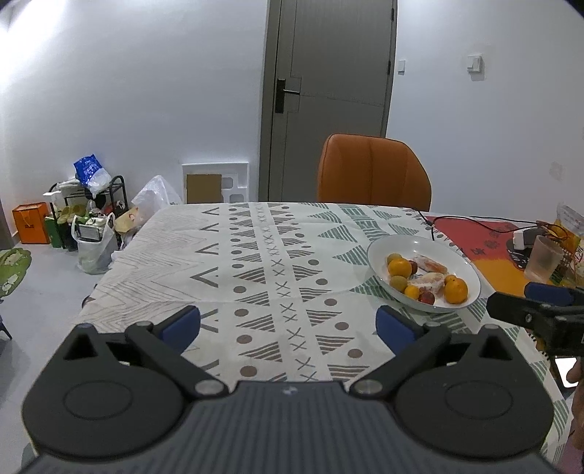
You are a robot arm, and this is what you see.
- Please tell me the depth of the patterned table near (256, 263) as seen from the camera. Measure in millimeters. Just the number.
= 428
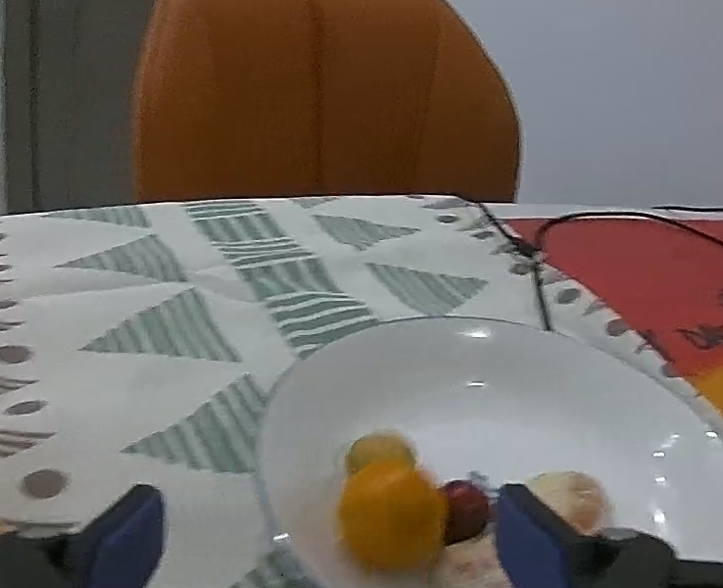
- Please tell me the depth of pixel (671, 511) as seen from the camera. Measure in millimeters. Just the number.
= 281
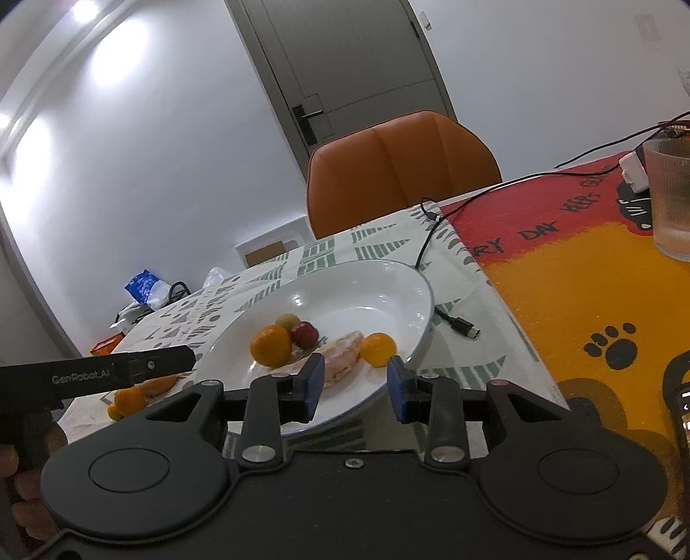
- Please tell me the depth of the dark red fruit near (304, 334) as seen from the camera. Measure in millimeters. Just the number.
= 270
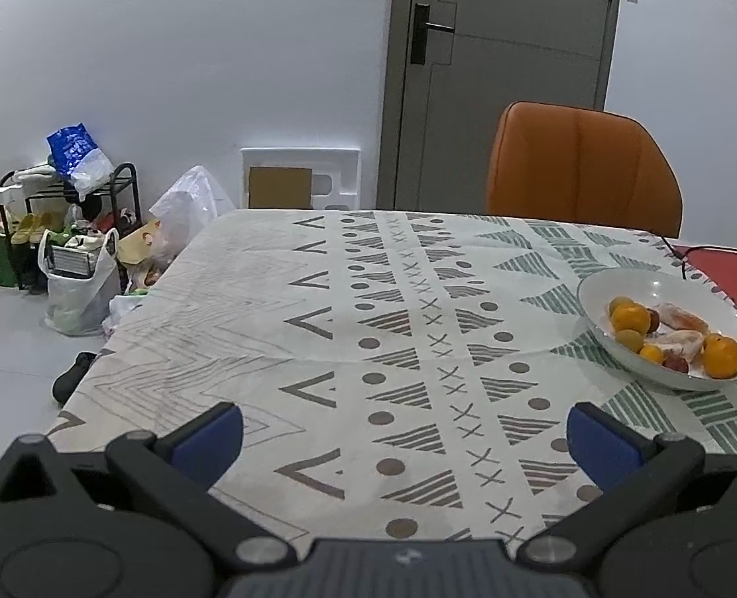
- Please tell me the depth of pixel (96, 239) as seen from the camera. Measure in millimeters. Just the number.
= 1544
